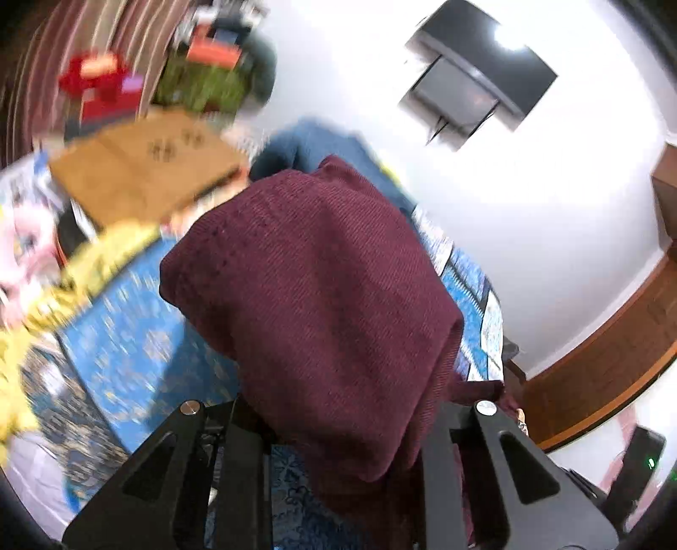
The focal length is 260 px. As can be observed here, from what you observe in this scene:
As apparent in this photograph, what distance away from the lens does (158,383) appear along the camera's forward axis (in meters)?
0.184

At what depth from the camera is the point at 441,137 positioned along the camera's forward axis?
46.94 inches

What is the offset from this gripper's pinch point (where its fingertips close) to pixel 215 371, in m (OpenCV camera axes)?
(-0.125, 0.064, 0.098)

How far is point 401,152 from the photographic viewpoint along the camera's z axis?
130.4cm

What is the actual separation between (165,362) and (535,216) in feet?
5.746

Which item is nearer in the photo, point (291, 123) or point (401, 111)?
point (401, 111)

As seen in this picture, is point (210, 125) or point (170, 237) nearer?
point (170, 237)

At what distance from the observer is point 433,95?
102.5cm

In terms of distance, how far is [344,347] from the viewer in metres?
0.058

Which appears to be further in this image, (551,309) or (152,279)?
(551,309)

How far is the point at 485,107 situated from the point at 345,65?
0.783 meters

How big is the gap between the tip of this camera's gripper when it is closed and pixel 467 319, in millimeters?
659

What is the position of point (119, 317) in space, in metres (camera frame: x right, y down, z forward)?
(-0.230, 0.046, 0.196)

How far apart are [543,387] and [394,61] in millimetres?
2580

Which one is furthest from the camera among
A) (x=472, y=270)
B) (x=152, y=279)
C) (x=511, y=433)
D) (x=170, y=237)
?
(x=472, y=270)

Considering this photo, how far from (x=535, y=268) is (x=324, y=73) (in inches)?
70.45

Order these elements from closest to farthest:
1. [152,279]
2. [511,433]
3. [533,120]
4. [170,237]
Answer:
[511,433] < [152,279] < [170,237] < [533,120]

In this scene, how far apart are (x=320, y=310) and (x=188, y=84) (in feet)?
5.063

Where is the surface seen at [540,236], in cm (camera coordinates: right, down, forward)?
(126.6, -23.4, 126.2)

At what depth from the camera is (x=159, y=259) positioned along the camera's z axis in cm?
24.1

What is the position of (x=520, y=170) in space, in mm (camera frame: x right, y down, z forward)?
(1025, -584, 1123)

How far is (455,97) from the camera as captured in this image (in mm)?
996

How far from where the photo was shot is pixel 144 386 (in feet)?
0.571

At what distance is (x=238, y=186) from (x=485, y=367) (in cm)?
77.7

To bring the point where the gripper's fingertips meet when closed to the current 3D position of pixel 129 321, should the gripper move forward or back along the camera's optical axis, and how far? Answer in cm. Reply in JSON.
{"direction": "forward", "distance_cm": 6.7}

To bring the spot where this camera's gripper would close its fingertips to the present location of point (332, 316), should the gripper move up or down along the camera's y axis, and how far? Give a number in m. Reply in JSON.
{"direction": "up", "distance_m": 0.025}

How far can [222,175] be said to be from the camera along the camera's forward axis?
23.10 inches
